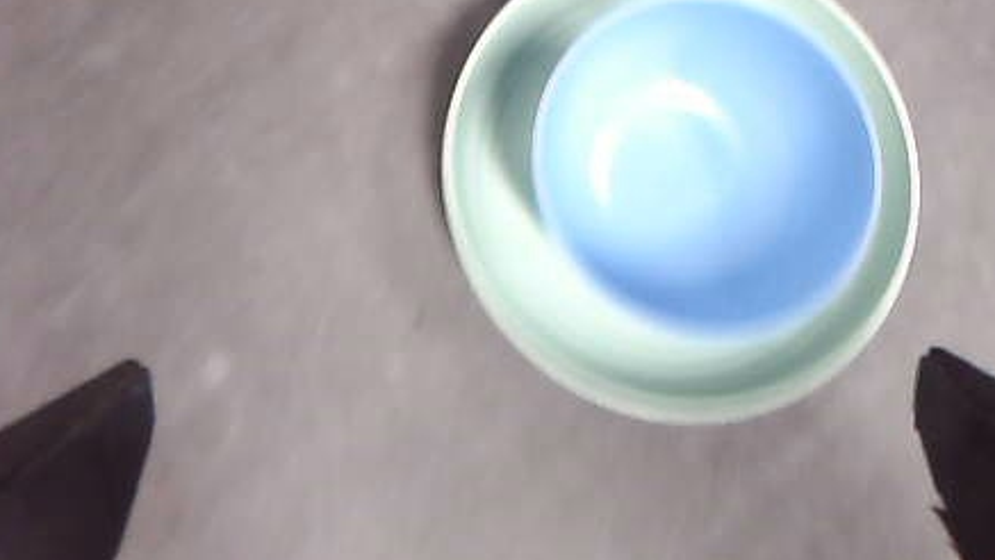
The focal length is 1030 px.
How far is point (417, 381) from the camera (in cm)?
41.2
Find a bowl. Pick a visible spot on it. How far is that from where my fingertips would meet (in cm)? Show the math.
Where the fingertips would meet: pixel (547, 383), depth ~ 12.3 cm
Bowl: pixel (645, 363), depth ~ 41.4 cm
Forward = object depth - fingertip depth = 41.4 - 12.3 = 29.1 cm
Right of the fingertips ~ 4.2 cm
Down from the fingertips ~ 6.2 cm
Total distance = sqrt(forward**2 + right**2 + down**2) = sqrt(29.1**2 + 4.2**2 + 6.2**2) = 30.0 cm
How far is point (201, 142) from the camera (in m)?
0.420
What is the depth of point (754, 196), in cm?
43.5
